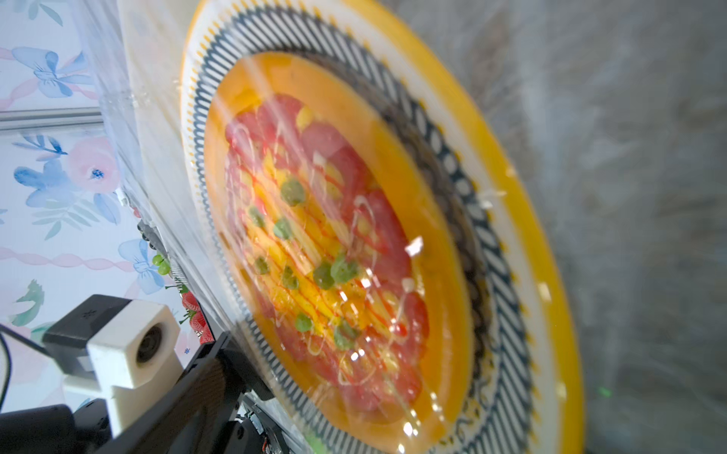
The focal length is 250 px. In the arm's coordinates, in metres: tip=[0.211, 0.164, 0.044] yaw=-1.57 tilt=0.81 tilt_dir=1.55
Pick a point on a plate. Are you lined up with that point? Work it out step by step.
Plate: at (521, 412)
Where the gripper would land if lowered straight down: (376, 347)
Error right in the image: about 0.048 m
Error up in the image: about 0.019 m, ignoring height (the point only appears below the landing spot because of the viewpoint)
Image right, in the arm's axes = (cos(yaw), sin(yaw)) = (cos(-1.57), sin(-1.57)) = (0.001, -1.000)
Image up, in the arm's axes = (-sin(yaw), cos(yaw)) = (1.000, 0.001)
Move = error right * image right + error up * image up = 0.048 * (0.001, -1.000) + 0.019 * (1.000, 0.001) = (0.019, -0.048) m
Goal = tip + move = (0.211, 0.164) + (0.019, -0.048) = (0.230, 0.116) m
Distance to move = sqrt(0.019^2 + (-0.048)^2) = 0.052 m
Lined up (within 0.02 m)? 0.052 >= 0.02, so no
